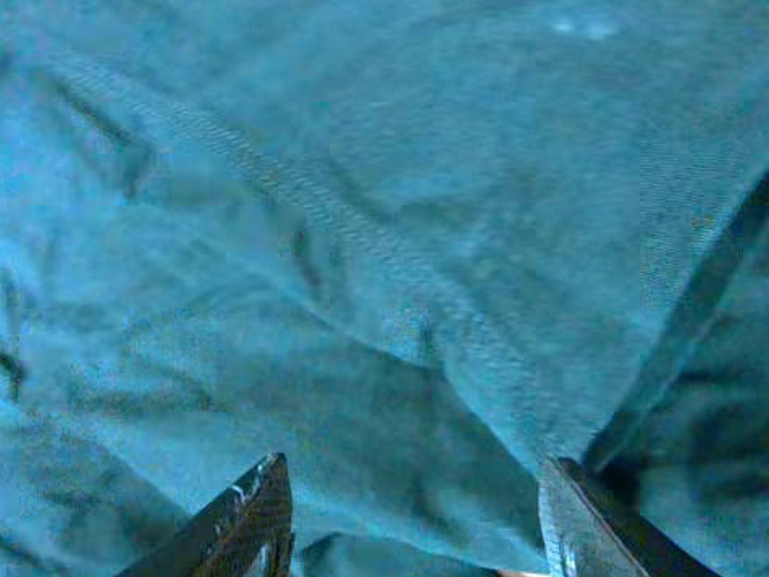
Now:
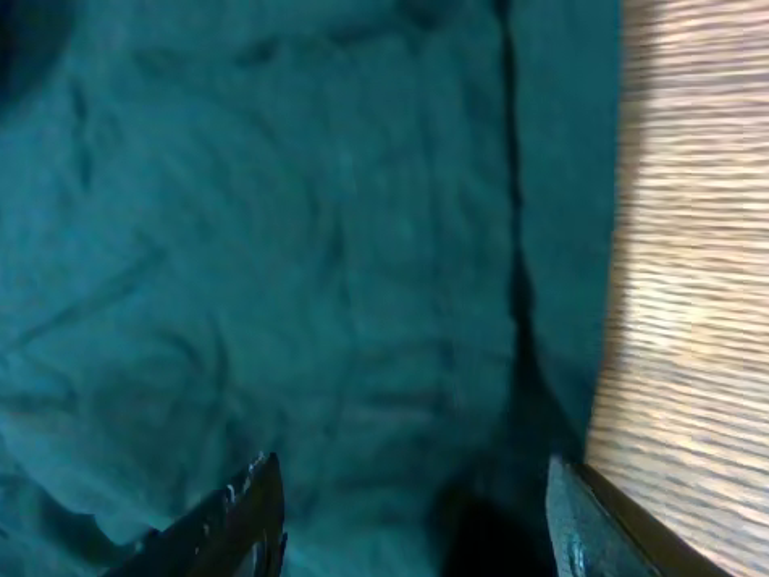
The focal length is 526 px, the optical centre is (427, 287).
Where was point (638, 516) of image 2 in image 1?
on the gripper
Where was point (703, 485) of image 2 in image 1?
out of view
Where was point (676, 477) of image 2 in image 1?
out of view
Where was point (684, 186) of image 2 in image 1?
out of view
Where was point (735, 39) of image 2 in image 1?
out of view
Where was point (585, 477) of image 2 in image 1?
on the gripper
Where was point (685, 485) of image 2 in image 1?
out of view
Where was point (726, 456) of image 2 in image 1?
out of view
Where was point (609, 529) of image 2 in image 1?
on the gripper
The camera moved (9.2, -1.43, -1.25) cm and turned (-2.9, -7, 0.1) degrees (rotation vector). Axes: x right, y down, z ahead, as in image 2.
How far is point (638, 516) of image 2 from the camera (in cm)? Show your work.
In image 1: it moves with the camera, so can't triangulate
Depth by eye: about 6.9 cm
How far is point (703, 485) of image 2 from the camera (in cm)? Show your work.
In image 1: out of view, so can't triangulate
Depth by eye: about 11.5 cm
